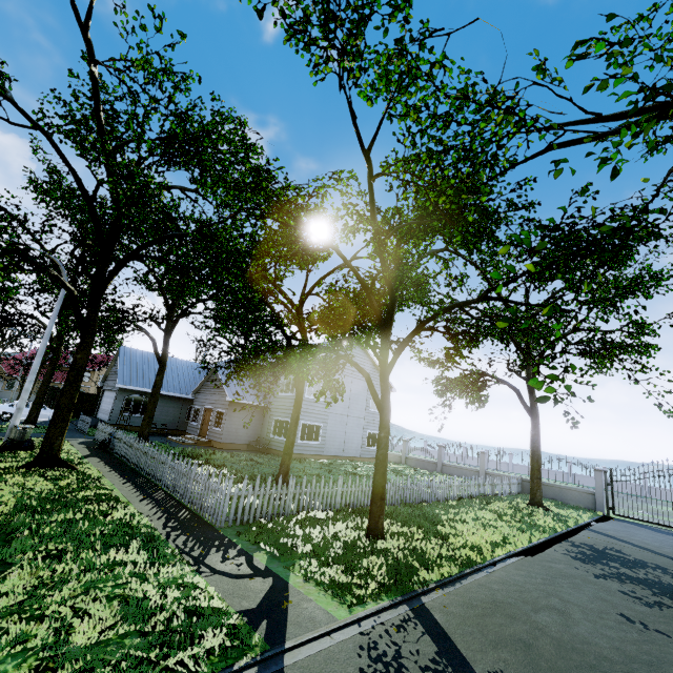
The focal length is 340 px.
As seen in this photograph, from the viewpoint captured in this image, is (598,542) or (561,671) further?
(598,542)

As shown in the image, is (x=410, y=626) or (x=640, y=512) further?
(x=640, y=512)

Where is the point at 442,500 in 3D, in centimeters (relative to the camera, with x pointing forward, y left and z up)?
(1527, -479, -742)

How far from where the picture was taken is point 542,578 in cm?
795

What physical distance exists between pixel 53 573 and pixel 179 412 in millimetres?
25418

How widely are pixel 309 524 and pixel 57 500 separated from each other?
624 centimetres

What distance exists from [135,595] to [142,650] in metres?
1.16

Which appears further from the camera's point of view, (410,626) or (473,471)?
(473,471)

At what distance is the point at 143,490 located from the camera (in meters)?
10.3

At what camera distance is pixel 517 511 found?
15508 mm

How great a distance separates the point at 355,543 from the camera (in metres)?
8.20

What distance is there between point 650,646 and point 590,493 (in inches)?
698

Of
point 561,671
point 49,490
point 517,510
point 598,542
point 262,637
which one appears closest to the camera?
point 262,637

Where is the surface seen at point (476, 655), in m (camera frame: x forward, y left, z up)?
(4.68, -1.95, -4.44)

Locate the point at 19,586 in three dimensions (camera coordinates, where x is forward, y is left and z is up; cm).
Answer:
(466, 439, -346)

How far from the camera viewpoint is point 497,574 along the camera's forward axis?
310 inches

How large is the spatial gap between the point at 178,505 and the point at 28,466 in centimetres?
592

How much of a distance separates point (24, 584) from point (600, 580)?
11.9 m

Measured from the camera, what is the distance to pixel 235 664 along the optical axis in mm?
3857

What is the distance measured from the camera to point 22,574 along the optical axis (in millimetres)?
4844

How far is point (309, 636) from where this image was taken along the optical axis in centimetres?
454

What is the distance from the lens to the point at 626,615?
6.60 metres

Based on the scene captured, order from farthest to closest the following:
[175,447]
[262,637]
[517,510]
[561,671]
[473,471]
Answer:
[473,471] > [175,447] > [517,510] > [561,671] > [262,637]
